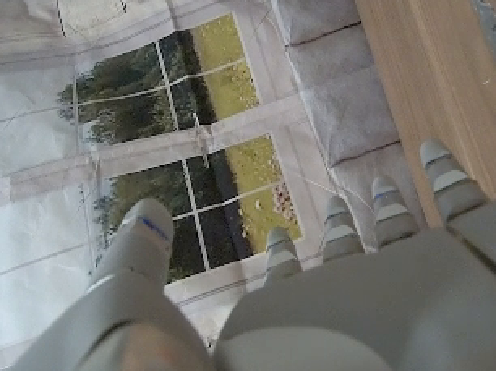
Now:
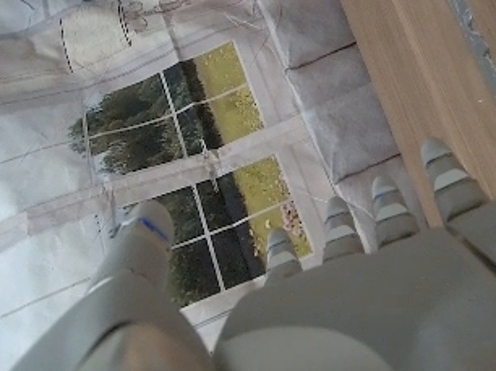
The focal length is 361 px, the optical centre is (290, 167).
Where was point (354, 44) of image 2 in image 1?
[359, 23]
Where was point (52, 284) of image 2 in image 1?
[33, 252]
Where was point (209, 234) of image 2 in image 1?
[197, 211]
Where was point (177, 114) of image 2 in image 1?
[170, 86]
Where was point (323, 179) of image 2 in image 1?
[318, 161]
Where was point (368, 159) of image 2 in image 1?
[366, 144]
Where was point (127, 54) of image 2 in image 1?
[122, 20]
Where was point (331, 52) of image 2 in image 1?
[334, 30]
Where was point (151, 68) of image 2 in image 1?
[147, 37]
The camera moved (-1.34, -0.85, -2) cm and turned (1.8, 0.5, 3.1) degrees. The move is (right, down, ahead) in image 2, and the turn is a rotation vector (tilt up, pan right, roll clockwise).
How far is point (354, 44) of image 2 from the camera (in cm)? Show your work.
In image 1: (359, 23)
Lens distortion: small, but non-square pixels can throw off triangulation
Depth by eye ≈ 58.8 cm
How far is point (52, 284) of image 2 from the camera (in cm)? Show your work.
In image 1: (33, 252)
Lens distortion: small, but non-square pixels can throw off triangulation
Depth by eye ≈ 45.6 cm
